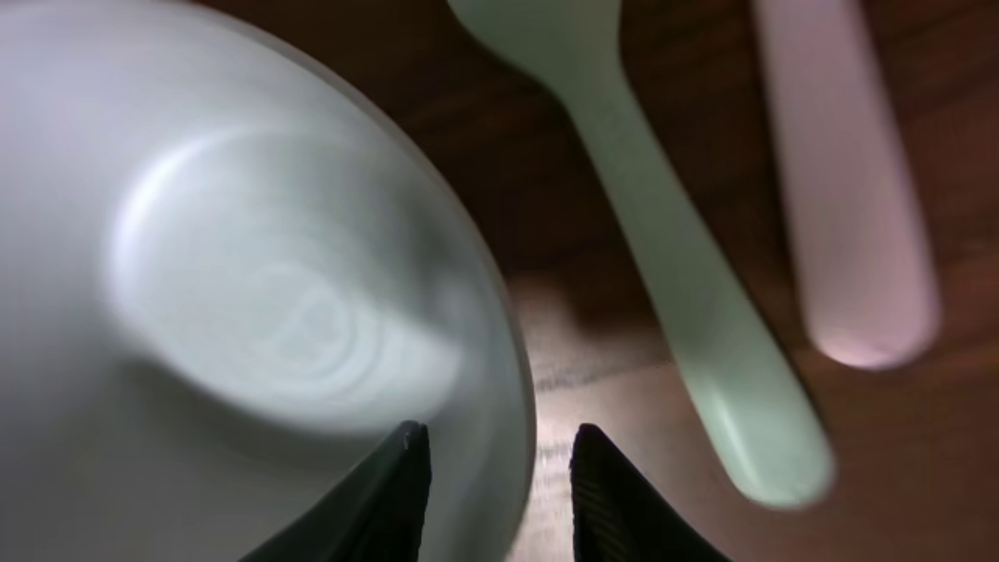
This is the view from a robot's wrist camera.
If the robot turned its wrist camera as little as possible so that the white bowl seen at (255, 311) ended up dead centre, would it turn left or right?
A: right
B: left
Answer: B: left
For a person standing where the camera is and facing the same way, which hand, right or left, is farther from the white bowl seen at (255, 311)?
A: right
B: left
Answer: A: right
